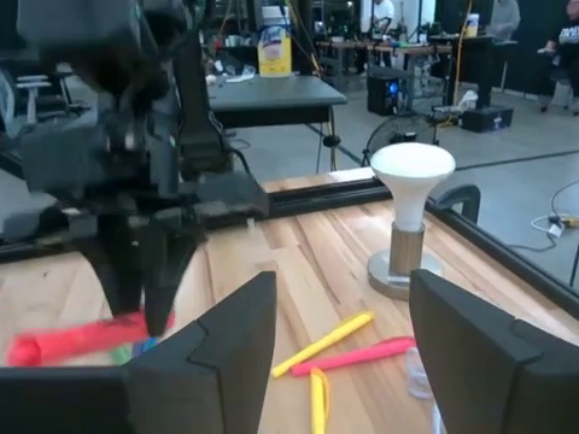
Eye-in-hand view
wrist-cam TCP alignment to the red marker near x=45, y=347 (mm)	left by 135, down by 65
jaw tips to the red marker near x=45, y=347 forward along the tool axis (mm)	54
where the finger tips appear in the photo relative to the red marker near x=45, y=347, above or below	above
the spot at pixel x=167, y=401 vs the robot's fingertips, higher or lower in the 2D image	lower
